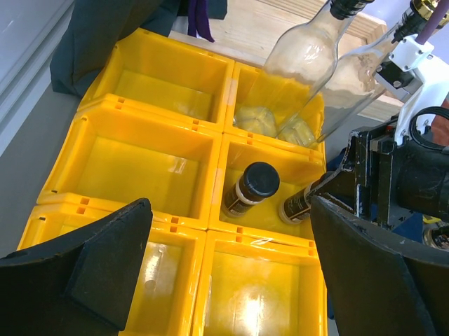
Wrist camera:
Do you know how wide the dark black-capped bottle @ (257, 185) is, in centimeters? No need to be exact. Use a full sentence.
The dark black-capped bottle @ (257, 185) has a width of 3 cm.

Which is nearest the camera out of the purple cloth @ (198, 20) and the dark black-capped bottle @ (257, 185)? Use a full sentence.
Of the purple cloth @ (198, 20) and the dark black-capped bottle @ (257, 185), nearest the camera position is the dark black-capped bottle.

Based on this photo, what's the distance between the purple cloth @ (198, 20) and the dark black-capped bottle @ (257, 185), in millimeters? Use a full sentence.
distance from the purple cloth @ (198, 20) to the dark black-capped bottle @ (257, 185) is roughly 259 mm

